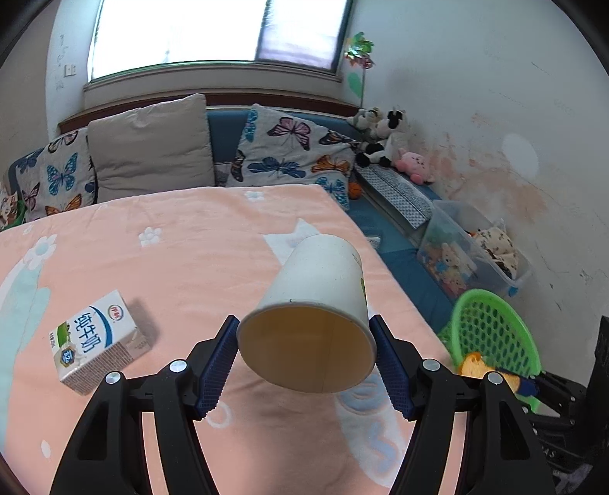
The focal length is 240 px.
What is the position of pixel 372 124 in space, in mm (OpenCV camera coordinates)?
(380, -693, 1181)

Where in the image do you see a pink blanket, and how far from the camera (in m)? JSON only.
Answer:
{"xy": [187, 246], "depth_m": 0.314}

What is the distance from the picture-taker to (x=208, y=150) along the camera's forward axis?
3.126 ft

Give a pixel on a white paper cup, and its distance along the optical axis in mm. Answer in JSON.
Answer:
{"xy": [314, 297], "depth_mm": 90}

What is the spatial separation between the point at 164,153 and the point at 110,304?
892mm

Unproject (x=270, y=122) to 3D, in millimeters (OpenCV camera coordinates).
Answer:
(-153, -578, 988)

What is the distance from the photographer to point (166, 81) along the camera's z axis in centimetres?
117.9

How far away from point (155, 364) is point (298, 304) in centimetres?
19.8

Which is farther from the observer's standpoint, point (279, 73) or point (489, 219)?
point (279, 73)

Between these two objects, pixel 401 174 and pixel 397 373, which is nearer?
pixel 397 373

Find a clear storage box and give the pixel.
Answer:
(469, 250)

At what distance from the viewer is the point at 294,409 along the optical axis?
18.2 centimetres

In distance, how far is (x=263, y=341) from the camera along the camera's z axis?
9.9 centimetres

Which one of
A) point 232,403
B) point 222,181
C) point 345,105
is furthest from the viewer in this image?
point 345,105

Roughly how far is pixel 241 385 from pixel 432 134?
1.312 metres

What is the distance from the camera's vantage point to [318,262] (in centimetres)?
12.1

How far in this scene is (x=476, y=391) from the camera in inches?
2.19

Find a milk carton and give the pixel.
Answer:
(96, 343)

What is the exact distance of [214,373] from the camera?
0.074 m

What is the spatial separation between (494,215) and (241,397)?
3.573 ft

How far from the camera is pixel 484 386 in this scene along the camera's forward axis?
0.176ft
